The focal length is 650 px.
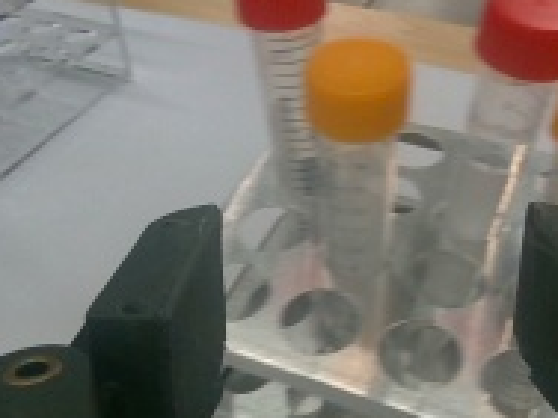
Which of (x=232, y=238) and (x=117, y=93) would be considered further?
(x=117, y=93)

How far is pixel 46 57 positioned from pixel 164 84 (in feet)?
0.21

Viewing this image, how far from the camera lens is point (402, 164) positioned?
189 millimetres

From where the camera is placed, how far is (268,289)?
0.15 metres

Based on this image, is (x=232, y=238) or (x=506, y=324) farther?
(x=232, y=238)

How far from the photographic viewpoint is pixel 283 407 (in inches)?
6.34

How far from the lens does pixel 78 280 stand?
0.26 meters

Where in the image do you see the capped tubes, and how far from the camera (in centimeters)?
[357,188], 13.4 centimeters

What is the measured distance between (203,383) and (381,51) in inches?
2.82

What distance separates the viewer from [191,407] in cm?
8.3

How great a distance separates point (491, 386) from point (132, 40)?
0.34 metres

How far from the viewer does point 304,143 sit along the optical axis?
0.17m

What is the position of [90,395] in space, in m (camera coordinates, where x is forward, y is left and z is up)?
(0.068, 0.020, -0.020)

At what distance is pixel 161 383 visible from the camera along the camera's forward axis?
75 mm

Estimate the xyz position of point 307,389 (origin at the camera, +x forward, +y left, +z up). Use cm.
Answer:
(13.7, -0.6, -3.9)

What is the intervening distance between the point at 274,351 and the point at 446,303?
41 millimetres

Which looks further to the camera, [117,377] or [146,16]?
[146,16]

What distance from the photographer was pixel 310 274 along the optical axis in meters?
0.16
